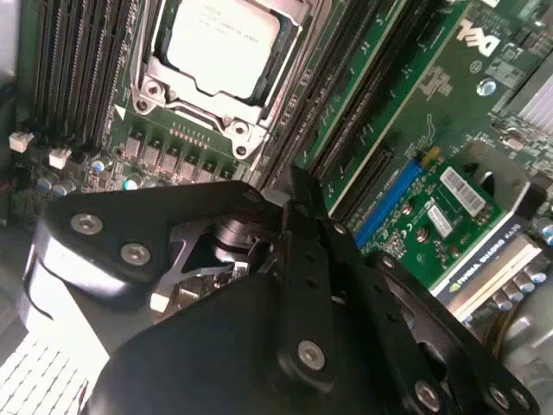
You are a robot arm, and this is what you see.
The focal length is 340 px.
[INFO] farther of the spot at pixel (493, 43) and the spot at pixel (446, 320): spot at pixel (493, 43)
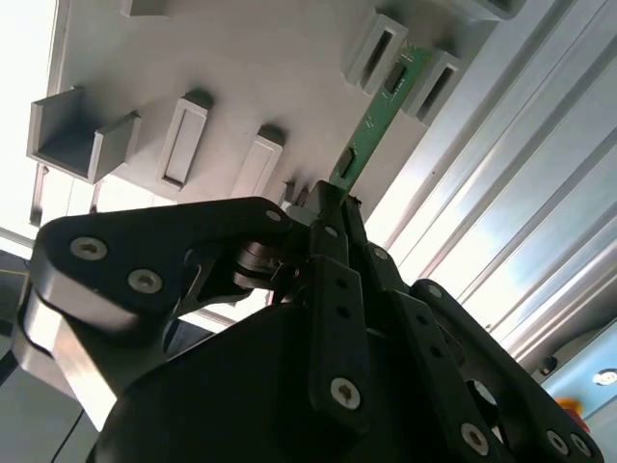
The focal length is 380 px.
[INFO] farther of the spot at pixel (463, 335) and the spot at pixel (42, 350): spot at pixel (463, 335)
